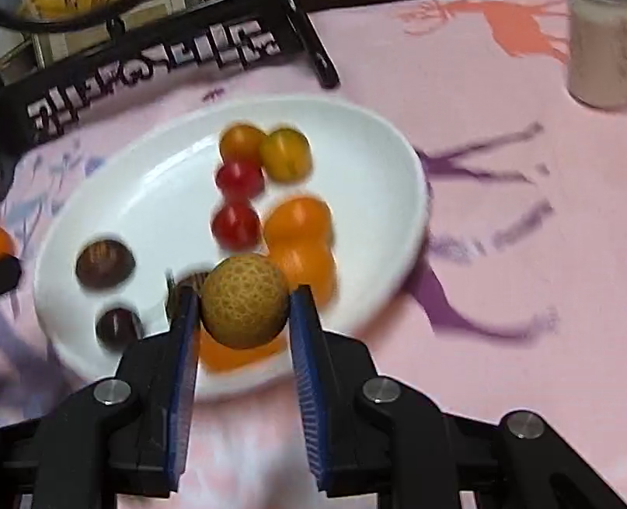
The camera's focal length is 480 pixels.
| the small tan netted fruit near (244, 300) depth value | 12.2 cm |
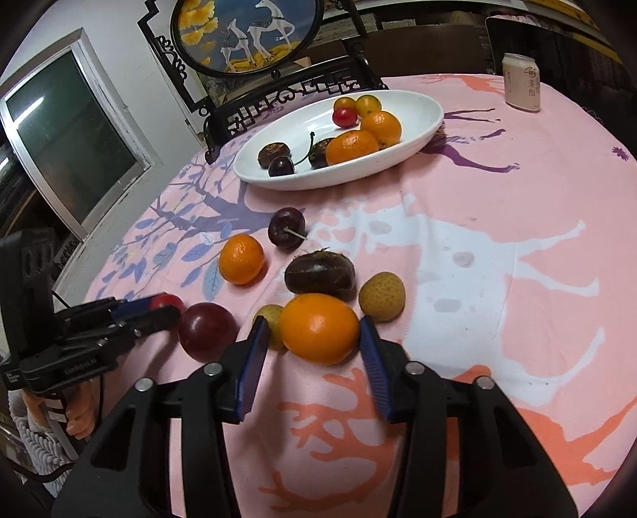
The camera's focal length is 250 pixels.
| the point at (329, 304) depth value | 11.3 cm |
